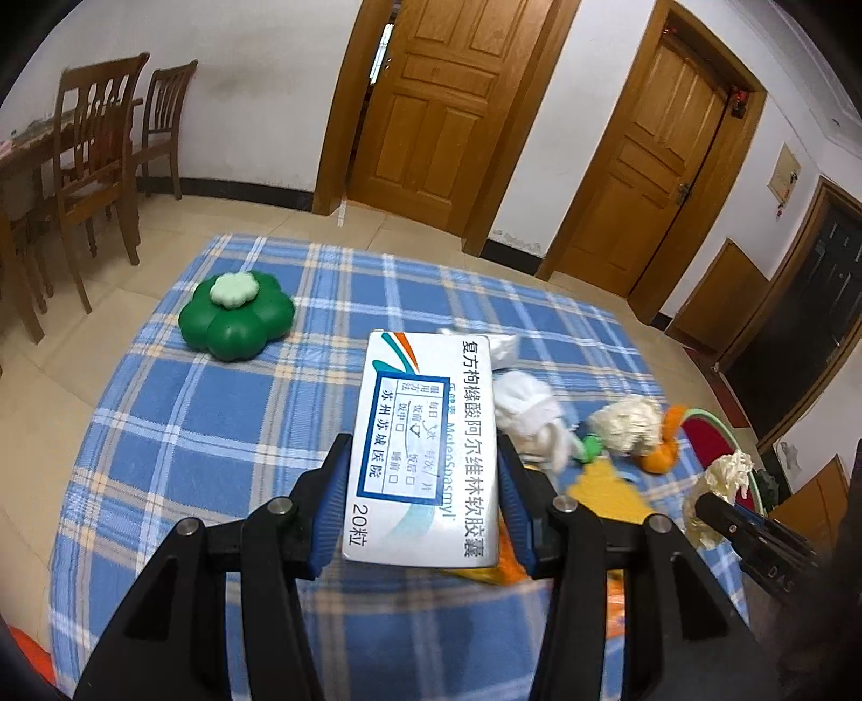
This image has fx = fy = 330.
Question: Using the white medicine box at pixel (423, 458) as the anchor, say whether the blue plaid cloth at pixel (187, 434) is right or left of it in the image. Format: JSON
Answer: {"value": "left"}

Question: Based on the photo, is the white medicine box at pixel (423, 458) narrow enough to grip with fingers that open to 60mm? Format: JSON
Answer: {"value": true}

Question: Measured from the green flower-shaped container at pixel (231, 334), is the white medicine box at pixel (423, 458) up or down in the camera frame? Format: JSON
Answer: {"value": "down"}

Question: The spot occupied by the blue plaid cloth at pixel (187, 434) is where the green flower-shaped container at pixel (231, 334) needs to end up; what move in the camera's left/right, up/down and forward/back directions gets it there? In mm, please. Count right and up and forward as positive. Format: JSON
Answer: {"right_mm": -14, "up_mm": -64, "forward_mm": -39}

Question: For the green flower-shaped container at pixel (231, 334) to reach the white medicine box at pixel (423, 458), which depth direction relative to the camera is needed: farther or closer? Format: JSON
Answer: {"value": "closer"}

